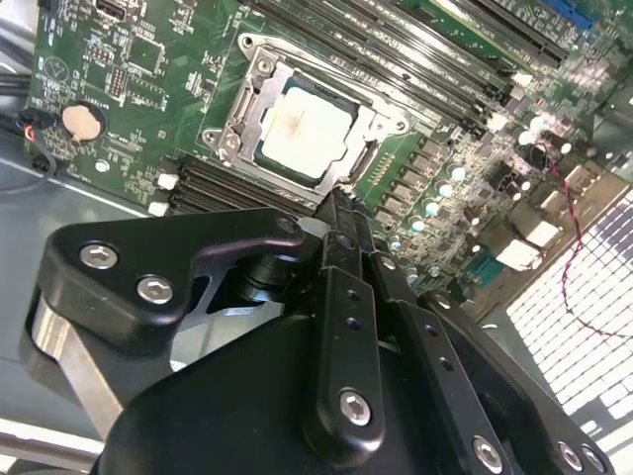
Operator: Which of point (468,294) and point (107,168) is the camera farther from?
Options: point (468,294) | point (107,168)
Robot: point (468,294)
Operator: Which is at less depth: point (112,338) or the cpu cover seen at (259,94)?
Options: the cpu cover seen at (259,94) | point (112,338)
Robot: point (112,338)
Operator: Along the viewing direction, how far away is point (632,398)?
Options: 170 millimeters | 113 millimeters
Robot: 170 millimeters
